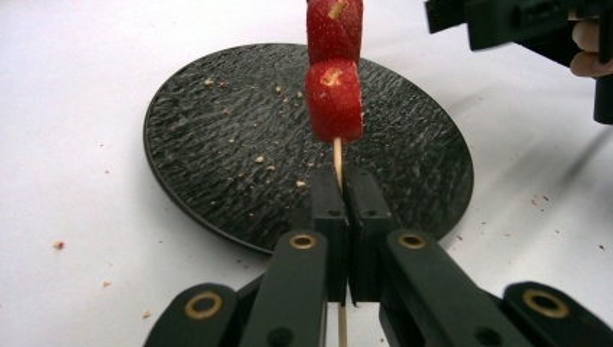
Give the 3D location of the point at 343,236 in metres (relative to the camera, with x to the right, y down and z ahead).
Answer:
(0.009, 0.015, 0.076)

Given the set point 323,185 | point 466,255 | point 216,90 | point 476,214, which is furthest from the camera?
point 216,90

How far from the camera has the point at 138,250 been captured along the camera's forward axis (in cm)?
15.1

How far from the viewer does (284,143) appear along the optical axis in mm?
205

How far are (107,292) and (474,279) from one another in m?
0.182

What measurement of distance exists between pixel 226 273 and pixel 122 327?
46mm

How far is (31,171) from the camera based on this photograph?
0.171 meters

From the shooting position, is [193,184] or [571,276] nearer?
[193,184]

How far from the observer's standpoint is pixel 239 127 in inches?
8.14

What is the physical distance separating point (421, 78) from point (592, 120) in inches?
6.92

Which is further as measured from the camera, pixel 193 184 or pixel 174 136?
pixel 174 136

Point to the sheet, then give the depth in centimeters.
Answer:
(58,243), 14.6 centimeters

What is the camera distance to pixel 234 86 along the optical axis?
0.233 meters

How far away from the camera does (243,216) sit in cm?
15.3

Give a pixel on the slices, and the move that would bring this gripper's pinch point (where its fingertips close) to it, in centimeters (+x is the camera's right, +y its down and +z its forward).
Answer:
[333, 99], offset (-0.2, -3.0, -2.0)

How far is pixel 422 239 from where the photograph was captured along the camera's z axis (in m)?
0.070

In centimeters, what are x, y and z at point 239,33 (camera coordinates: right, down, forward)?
(-6.9, -14.3, 31.9)

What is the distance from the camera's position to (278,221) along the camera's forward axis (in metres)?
0.156

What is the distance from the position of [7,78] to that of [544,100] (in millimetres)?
474
